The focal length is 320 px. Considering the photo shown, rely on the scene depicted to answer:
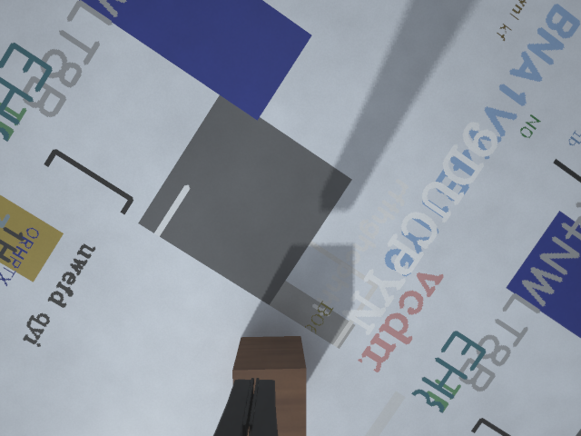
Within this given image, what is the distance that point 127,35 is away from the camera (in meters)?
0.157

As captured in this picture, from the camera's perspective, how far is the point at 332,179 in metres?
0.166

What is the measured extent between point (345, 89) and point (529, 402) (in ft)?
0.662

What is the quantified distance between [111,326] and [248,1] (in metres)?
0.180

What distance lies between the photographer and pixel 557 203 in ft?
0.565

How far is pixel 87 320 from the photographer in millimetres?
166

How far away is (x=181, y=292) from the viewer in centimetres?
16.7

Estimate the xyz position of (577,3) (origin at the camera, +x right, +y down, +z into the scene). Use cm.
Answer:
(14.9, -11.1, 16.5)

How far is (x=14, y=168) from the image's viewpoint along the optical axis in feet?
0.523

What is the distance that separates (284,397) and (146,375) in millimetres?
80

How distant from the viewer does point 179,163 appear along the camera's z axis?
6.39 inches

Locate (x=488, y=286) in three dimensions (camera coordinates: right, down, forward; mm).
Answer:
(108, 37, 174)

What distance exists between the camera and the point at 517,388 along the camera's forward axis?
0.179 m

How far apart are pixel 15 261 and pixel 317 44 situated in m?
0.189

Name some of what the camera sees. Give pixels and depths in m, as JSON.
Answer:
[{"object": "block", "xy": [280, 368], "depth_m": 0.140}]
